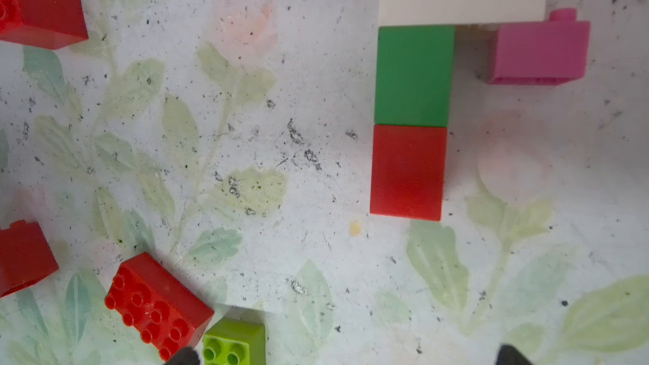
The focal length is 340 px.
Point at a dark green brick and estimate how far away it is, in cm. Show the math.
Location: (414, 69)
Endpoints: (376, 73), (451, 76)
Apparent size = sqrt((451 - 376)**2 + (76 - 73)**2) = 75 px
Physical size ~ 3.1 cm
Distance = focal length * physical size / apparent size = 340 * 3.1 / 75 = 14.1 cm
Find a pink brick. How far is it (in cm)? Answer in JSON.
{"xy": [541, 50], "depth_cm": 13.1}
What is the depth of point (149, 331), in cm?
21.4
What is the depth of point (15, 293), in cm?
28.1
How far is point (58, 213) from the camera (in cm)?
25.6
